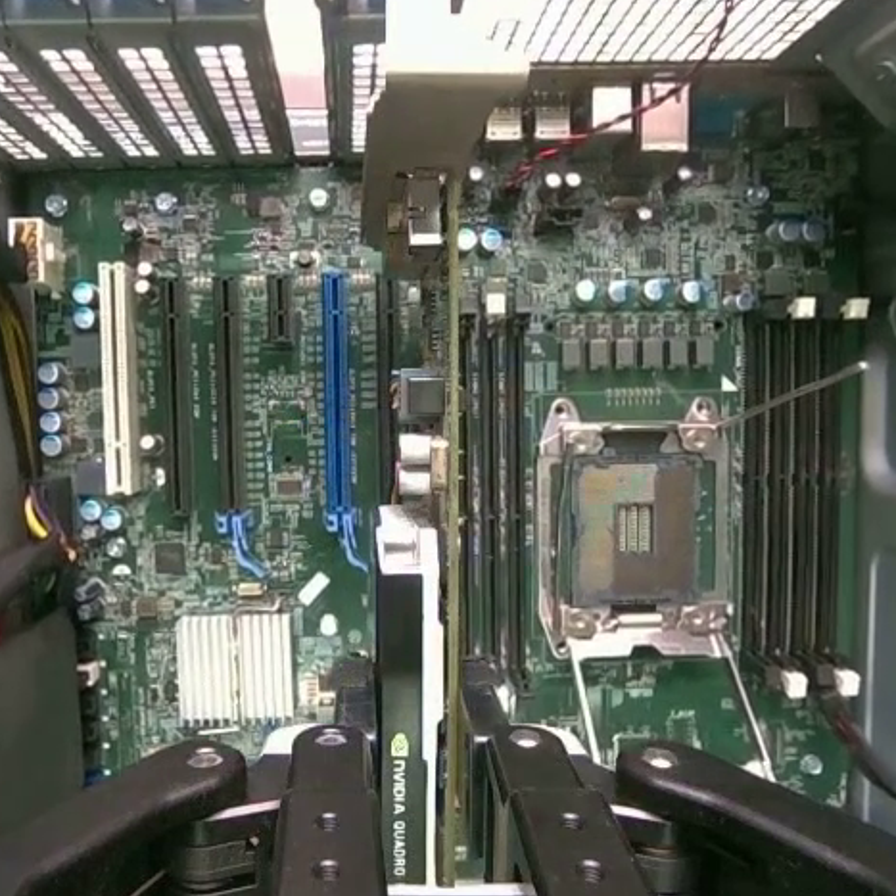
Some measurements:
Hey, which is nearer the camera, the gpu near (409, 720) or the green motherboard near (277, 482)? The gpu
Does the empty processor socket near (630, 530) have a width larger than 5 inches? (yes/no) No
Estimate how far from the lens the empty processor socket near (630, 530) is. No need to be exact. 12 inches
